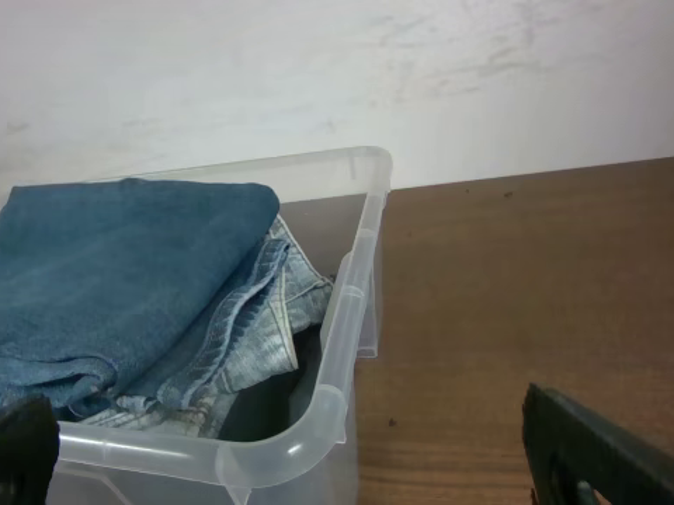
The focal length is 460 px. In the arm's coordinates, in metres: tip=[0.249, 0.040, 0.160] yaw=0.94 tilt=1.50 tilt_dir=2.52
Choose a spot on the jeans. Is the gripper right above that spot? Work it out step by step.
Jeans: at (94, 281)
Where the gripper would land: below the image
Offset right in the image ≈ -0.124 m
Offset up in the image ≈ 0.170 m
Image right, in the arm's axes = (cos(yaw), sin(yaw)) = (cos(0.94), sin(0.94)) = (0.590, 0.808)
Image up, in the arm's axes = (-sin(yaw), cos(yaw)) = (-0.808, 0.590)
Move = offset right × image right + offset up × image up = -0.124 × (0.590, 0.808) + 0.170 × (-0.808, 0.590) = (-0.211, 0.000) m
Target = tip + move = (0.249, 0.040) + (-0.211, 0.000) = (0.038, 0.040) m
Distance to move = √((-0.211)² + 0.000²) = 0.211 m
Lined up (within 0.02 m)? 0.211 ≥ 0.02, so no
